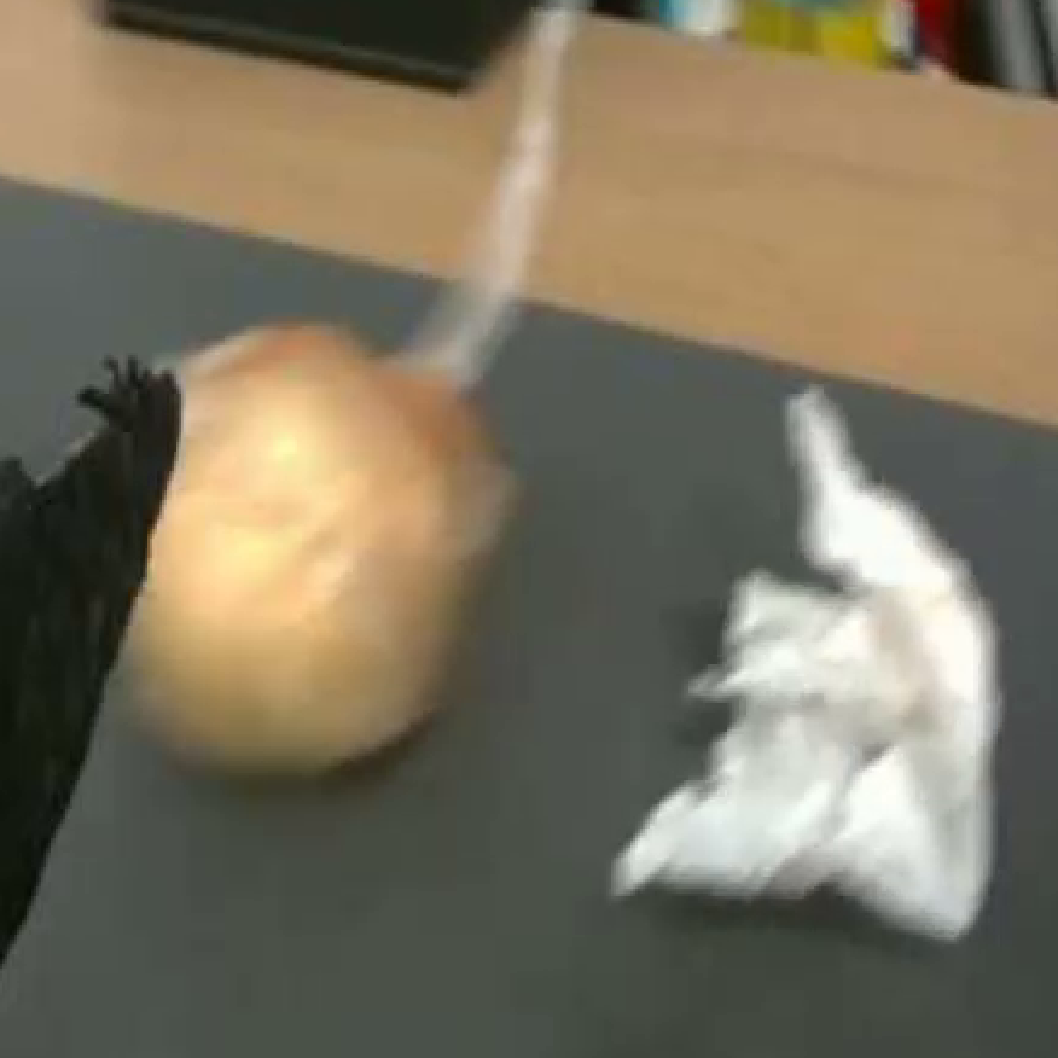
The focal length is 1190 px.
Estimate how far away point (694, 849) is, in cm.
23.7
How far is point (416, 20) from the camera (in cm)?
55.4
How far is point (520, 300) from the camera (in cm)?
40.3
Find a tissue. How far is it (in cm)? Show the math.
Location: (836, 728)
Edges: (722, 643), (995, 746)
Size in pixels = sqrt((995 - 722)^2 + (746 - 643)^2) = 292 px
Real size ≈ 5.7 cm
Depth = focal length * real size / size in pixels = 1190 * 5.7 / 292 = 23.2 cm
